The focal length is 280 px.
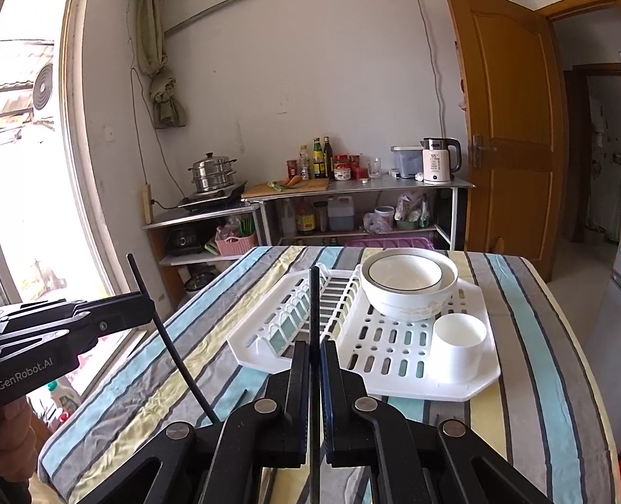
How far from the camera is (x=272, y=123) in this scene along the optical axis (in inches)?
65.73

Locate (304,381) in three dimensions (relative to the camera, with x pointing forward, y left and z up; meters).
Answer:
(0.089, 0.002, -0.044)

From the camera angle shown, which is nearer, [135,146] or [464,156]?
[135,146]

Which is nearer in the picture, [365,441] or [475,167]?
[365,441]

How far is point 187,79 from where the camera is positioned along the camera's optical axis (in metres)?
1.560

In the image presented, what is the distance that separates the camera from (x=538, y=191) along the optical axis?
4.241 ft

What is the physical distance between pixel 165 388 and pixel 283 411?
0.364 m

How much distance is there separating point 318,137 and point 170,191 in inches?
41.17

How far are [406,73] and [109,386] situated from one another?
6.497ft

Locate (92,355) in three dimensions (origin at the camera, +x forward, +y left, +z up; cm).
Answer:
(126.7, 135.5, -60.0)

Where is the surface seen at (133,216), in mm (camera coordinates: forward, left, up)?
(1377, 1008, 224)

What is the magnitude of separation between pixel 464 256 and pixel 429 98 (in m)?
1.397

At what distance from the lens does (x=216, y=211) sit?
4.601 feet

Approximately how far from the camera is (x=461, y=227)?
148.4cm

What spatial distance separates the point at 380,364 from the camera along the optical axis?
340 mm

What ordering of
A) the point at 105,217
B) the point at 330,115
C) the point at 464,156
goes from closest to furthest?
the point at 105,217, the point at 464,156, the point at 330,115

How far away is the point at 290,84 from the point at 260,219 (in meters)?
0.912

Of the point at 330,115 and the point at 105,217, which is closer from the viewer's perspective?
the point at 105,217

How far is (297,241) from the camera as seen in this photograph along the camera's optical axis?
1809 millimetres

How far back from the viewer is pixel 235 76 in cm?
155.7

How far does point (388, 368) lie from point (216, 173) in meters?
1.466

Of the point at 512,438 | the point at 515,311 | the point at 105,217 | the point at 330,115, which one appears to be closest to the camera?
the point at 512,438

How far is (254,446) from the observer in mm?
58
